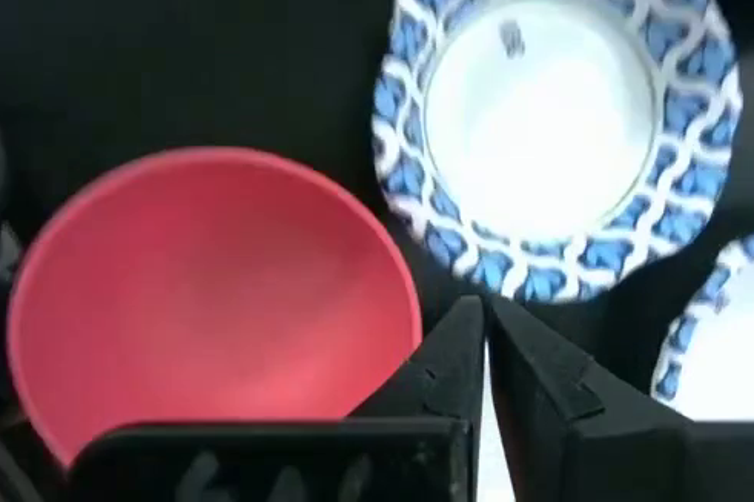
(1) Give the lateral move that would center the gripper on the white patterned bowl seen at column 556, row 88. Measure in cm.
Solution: Probably 5 cm to the right.
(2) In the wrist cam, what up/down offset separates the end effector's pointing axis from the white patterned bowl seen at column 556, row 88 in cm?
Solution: Approximately 4 cm up.
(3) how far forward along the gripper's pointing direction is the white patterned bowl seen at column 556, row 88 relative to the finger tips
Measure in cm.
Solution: 18 cm forward.
